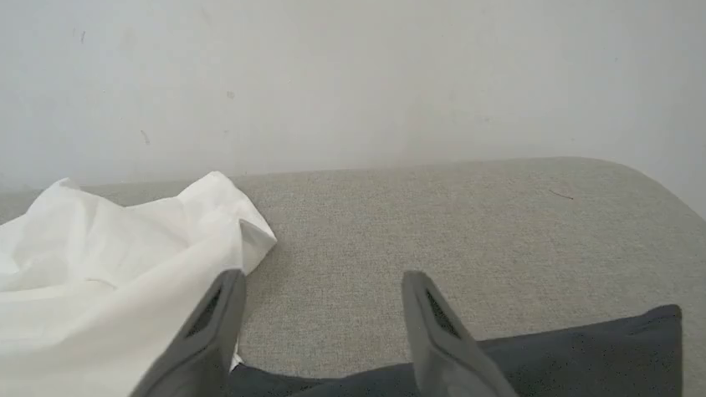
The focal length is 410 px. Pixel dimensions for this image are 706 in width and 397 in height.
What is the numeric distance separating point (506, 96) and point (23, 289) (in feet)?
1.708

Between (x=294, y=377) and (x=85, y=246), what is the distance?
17.3 centimetres

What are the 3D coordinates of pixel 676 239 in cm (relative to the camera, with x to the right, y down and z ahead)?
(25.5, 3.3, 33.6)

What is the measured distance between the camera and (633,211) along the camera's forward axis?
0.366 metres

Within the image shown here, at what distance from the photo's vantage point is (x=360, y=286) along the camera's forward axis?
27.7 cm

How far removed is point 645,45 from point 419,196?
34.1 cm

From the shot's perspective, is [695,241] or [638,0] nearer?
[695,241]

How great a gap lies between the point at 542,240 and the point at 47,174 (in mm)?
623

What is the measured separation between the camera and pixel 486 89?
517mm

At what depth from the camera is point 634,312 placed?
267mm

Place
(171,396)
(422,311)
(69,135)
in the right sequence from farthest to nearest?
(69,135)
(422,311)
(171,396)

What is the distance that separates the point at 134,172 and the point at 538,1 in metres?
0.538

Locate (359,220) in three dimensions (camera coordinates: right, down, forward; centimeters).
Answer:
(0.5, 1.8, 34.5)

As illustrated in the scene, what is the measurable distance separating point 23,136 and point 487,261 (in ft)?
1.939

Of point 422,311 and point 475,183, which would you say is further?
point 475,183

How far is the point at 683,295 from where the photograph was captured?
0.923 ft

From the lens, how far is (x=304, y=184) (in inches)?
15.97

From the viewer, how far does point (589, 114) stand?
1.778ft

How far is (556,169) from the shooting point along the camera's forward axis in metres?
0.429

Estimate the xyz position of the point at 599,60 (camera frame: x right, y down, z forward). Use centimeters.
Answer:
(28.3, -15.9, 50.2)

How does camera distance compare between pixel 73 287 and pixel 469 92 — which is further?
pixel 469 92

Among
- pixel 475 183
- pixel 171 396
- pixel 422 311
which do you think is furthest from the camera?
pixel 475 183

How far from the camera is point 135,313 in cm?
21.7
